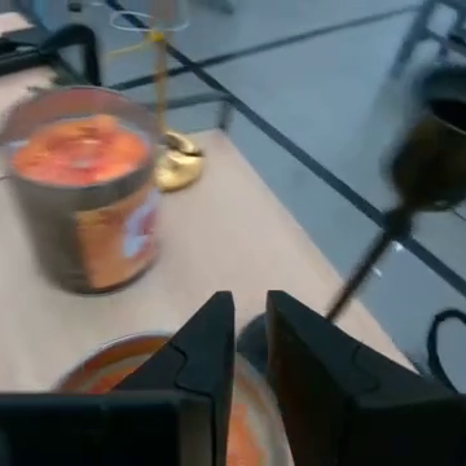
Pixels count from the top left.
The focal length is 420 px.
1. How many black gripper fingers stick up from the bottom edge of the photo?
There are two black gripper fingers.
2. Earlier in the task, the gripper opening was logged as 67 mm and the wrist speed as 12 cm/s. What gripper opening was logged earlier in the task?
67 mm
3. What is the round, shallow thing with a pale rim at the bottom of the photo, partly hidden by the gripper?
A bowl or dish
4. left or right to line up w/ the spot at (457,136)?
It's right for the spot at (457,136).
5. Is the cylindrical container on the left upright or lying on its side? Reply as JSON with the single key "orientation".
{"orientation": "upright"}
6. Would you say the end effector should go up or down, in its camera view, to point directly at the spot at (457,136)?
Shift up, then it points at the spot at (457,136).
